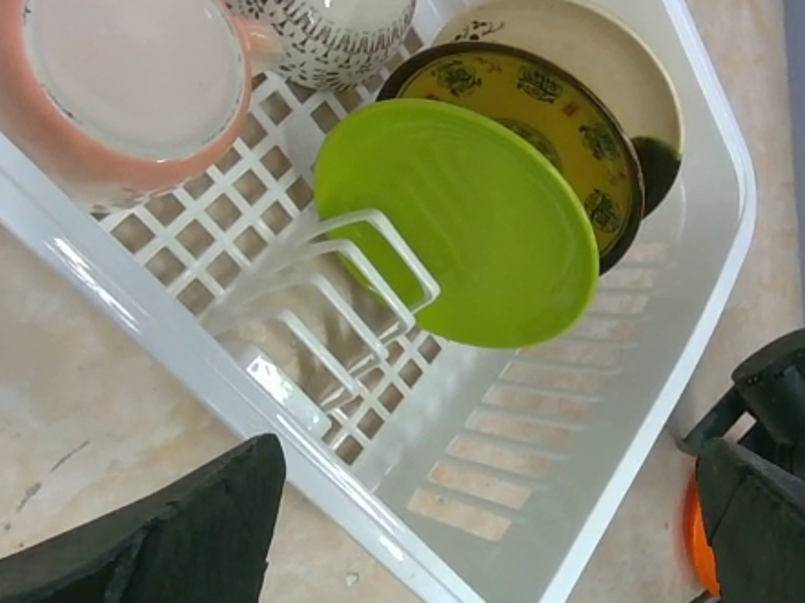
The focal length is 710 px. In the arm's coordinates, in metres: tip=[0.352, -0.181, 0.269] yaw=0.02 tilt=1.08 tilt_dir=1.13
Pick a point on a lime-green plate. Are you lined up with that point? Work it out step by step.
Lime-green plate: pixel (496, 223)
Where the gripper would land, going straight down: (282, 434)
Gap right in the picture ≈ 0.120 m
Gap up in the picture ≈ 0.094 m
Picture right, in the arm's axes = (cos(yaw), sin(yaw)) = (cos(0.02), sin(0.02)) = (1.000, 0.020)
Picture up, in the arm's axes = (-sin(yaw), cos(yaw)) = (-0.020, 1.000)
Move = gap right × picture right + gap up × picture up = 0.120 × (1.000, 0.020) + 0.094 × (-0.020, 1.000) = (0.118, 0.096) m
Target = tip + move = (0.352, -0.181) + (0.118, 0.096) = (0.470, -0.085) m
Distance to move = √(0.118² + 0.096²) = 0.152 m
Lined up (within 0.02 m)? 0.152 ≥ 0.02, so no
